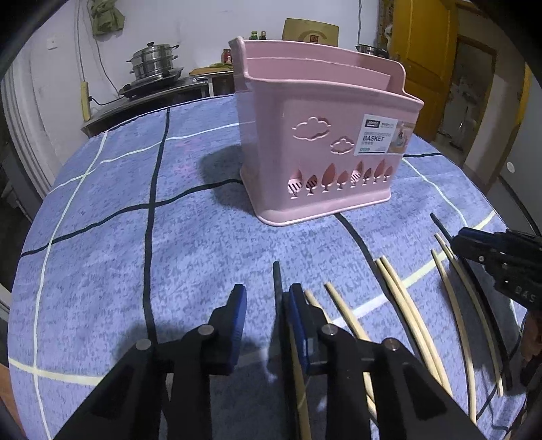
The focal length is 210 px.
camera distance the point at (206, 199) minus the point at (232, 235) (centimeters) = 2.5
farther-by the point at (161, 103) vs the point at (242, 173) (centimeters) = 62.8
excess range of the point at (219, 196) relative to the point at (206, 271) (centimeters) = 4.7
distance camera to the point at (266, 273) (centimeters) = 13.8
